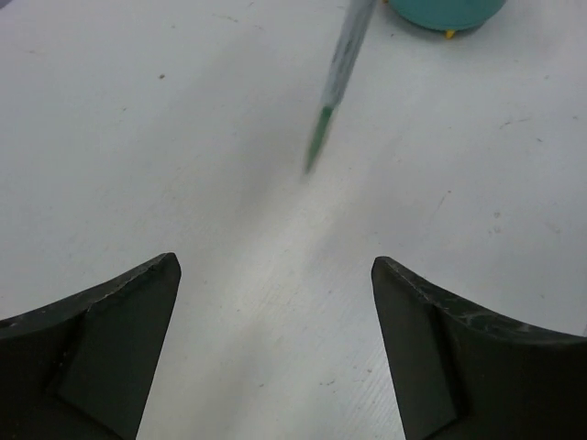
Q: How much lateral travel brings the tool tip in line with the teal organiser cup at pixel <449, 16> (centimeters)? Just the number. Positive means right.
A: 17.4
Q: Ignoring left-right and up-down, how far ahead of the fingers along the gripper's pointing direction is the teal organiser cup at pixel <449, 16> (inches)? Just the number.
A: 12.8
